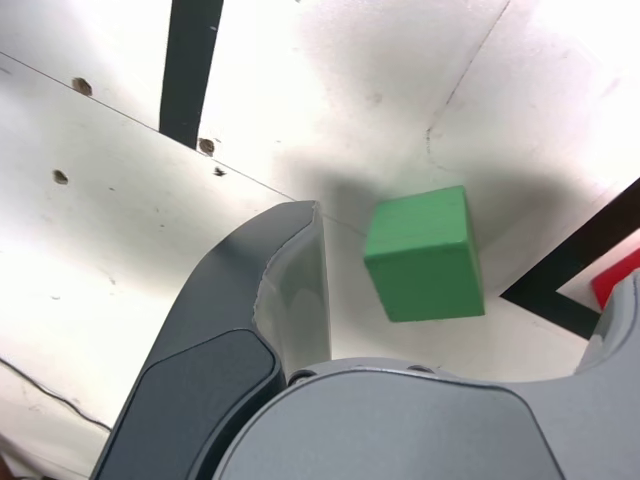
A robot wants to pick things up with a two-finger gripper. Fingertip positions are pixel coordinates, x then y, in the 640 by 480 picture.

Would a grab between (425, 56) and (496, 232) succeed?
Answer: No

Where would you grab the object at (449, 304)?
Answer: [[354, 268], [523, 213]]

